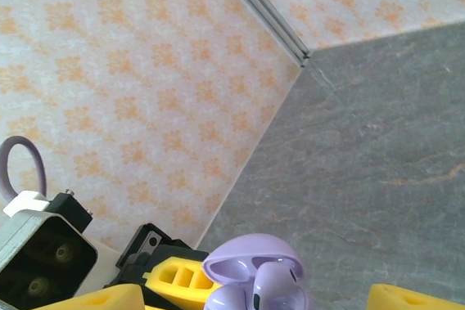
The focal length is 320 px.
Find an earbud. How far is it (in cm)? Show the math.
Position in the image: (226, 303)
Endpoints: (211, 294), (246, 308)
Apparent span = √((246 − 211)² + (308 − 294)²) = 38 px
Actual span ≈ 1.7 cm
Distance = focal length × actual span / apparent span = 320 × 1.7 / 38 = 14.3 cm
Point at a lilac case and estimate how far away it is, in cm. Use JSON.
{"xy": [232, 264], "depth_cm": 14.0}
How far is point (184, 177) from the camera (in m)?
0.786
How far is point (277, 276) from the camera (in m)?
0.124
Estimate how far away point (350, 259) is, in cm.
45.7
